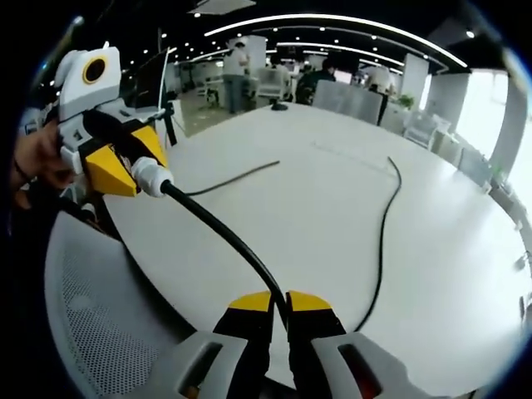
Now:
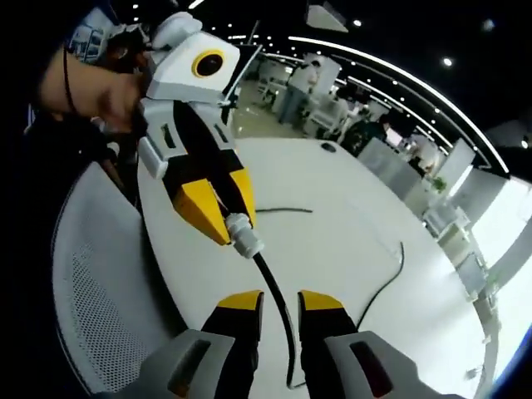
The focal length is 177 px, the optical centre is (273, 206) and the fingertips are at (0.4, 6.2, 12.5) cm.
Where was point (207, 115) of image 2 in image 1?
[111, 108]
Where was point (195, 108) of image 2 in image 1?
[100, 108]
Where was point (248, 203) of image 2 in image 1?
[153, 149]
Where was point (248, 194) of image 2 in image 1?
[153, 142]
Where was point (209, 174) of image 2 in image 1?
[112, 142]
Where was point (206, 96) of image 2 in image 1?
[105, 95]
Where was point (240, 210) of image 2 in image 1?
[143, 155]
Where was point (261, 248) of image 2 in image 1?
[166, 176]
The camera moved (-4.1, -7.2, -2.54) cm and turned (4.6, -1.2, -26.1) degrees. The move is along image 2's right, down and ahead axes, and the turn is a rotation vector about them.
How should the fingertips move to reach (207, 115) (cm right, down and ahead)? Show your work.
Same point in image 1: (111, 108)
Lens distortion: too large to triangulate
Depth ~ 13.9 cm
Right of the camera ~ -6.1 cm
Down from the camera ~ -8.4 cm
Offset = (right, down, depth) - fingertips = (-6.1, -8.4, 13.9) - (0.4, 6.2, 12.5) = (-6.5, -14.6, 1.4) cm
If I closed now, would that point be between the fingertips? no
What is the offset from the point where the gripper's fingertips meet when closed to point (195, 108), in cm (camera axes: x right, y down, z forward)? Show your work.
Same point in image 1: (100, 108)
Lens distortion: too large to triangulate
Depth ~ 13.1 cm
Right of the camera ~ -7.1 cm
Down from the camera ~ -8.9 cm
Offset = (right, down, depth) - fingertips = (-7.1, -8.9, 13.1) - (0.4, 6.2, 12.5) = (-7.5, -15.1, 0.6) cm
If I closed now, would that point be between the fingertips? no
